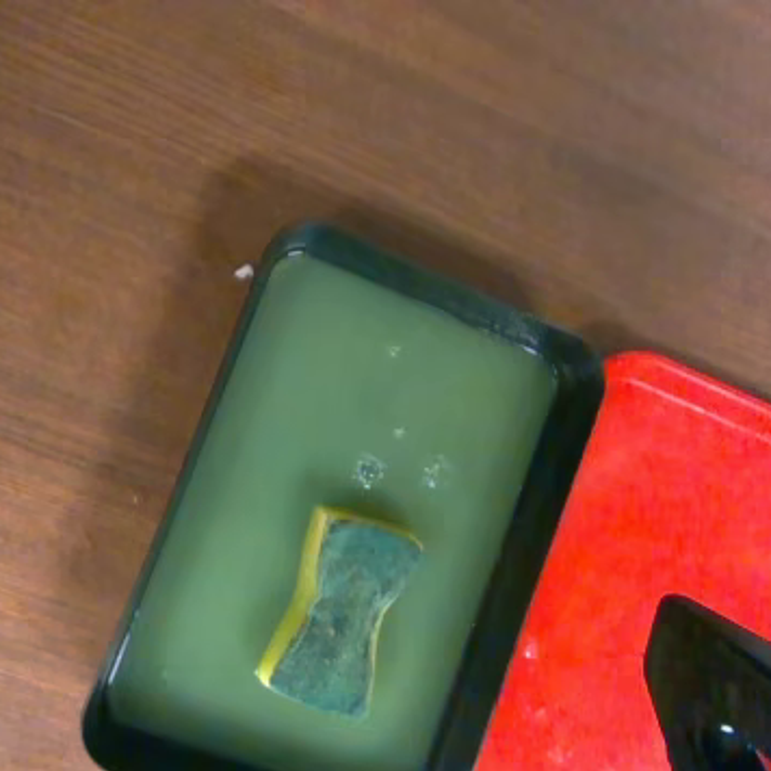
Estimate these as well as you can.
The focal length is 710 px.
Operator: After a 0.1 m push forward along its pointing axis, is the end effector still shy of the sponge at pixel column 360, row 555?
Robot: Yes
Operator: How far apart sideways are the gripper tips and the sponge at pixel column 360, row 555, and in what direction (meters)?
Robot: 0.026 to the right
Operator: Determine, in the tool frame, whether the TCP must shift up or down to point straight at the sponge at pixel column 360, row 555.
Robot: down
